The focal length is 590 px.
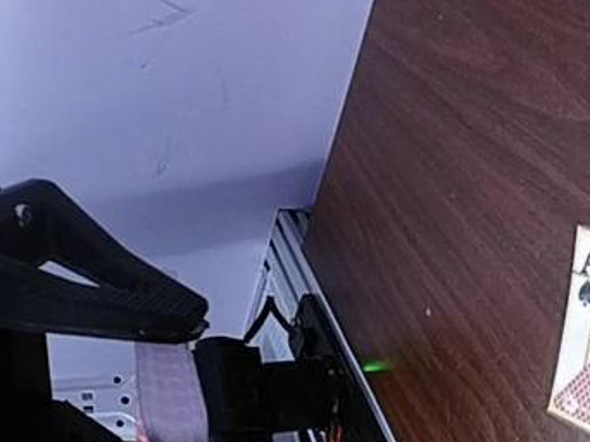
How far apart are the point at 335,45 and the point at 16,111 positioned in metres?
0.308

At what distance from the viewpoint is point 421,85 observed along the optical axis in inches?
15.97

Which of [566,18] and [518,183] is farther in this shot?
[518,183]

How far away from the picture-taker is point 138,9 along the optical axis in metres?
0.474

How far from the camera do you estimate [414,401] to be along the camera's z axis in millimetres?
401

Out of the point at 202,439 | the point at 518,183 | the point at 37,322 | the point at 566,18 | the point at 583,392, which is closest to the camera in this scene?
the point at 202,439

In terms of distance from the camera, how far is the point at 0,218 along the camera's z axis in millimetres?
150

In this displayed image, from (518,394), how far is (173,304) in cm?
24.0

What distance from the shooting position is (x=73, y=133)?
52.9 centimetres

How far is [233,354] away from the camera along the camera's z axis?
446 mm

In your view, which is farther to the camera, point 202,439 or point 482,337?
point 482,337

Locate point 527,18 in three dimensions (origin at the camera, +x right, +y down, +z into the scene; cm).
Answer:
(13.3, -11.4, 30.3)

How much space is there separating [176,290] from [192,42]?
40.6 centimetres

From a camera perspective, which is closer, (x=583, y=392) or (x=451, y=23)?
(x=583, y=392)

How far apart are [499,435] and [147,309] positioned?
0.860ft

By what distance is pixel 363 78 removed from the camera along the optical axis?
48.4 cm

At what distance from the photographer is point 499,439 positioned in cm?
31.6

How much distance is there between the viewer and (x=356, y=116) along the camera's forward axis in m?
0.497

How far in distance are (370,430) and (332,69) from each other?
13.15 inches

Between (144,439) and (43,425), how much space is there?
0.109 m

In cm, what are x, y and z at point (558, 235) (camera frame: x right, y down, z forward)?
(13.8, 0.7, 28.6)

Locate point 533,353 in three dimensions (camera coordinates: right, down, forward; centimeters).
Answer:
(13.2, 7.1, 29.8)

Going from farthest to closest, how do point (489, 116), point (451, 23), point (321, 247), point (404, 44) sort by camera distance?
1. point (321, 247)
2. point (404, 44)
3. point (451, 23)
4. point (489, 116)
